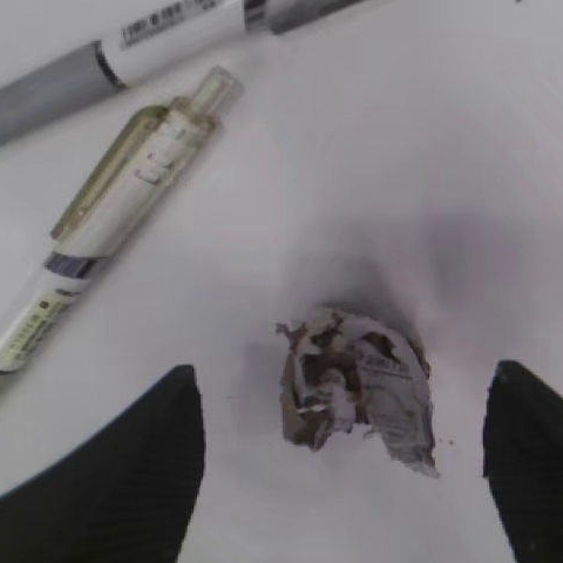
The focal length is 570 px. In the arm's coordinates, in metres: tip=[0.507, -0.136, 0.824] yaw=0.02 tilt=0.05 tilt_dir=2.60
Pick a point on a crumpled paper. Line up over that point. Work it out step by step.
Crumpled paper: at (355, 393)
Spot straight below the gripper: (341, 354)
Error right in the picture ≈ 0.004 m
Error up in the picture ≈ -0.013 m
Picture right, in the arm's axes = (cos(yaw), sin(yaw)) = (cos(0.02), sin(0.02)) = (1.000, 0.020)
Picture up, in the arm's axes = (-sin(yaw), cos(yaw)) = (-0.020, 1.000)
Move = error right * picture right + error up * picture up = 0.004 * (1.000, 0.020) + (-0.013) * (-0.020, 1.000) = (0.004, -0.013) m
Target = tip + move = (0.507, -0.136) + (0.004, -0.013) = (0.511, -0.149) m
Length of the move = sqrt(0.004^2 + (-0.013)^2) = 0.014 m
Already lined up (within 0.02 m)? 0.014 < 0.02, so yes
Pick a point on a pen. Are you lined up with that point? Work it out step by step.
Pen: at (110, 211)
Spot straight below the gripper: (341, 354)
Error right in the picture ≈ -0.054 m
Error up in the picture ≈ 0.027 m
Picture right, in the arm's axes = (cos(yaw), sin(yaw)) = (cos(0.02), sin(0.02)) = (1.000, 0.020)
Picture up, in the arm's axes = (-sin(yaw), cos(yaw)) = (-0.020, 1.000)
Move = error right * picture right + error up * picture up = -0.054 * (1.000, 0.020) + 0.027 * (-0.020, 1.000) = (-0.055, 0.026) m
Target = tip + move = (0.507, -0.136) + (-0.055, 0.026) = (0.452, -0.110) m
Length of the move = sqrt((-0.055)^2 + 0.026^2) = 0.061 m
Lined up (within 0.02 m)? 0.061 >= 0.02, so no
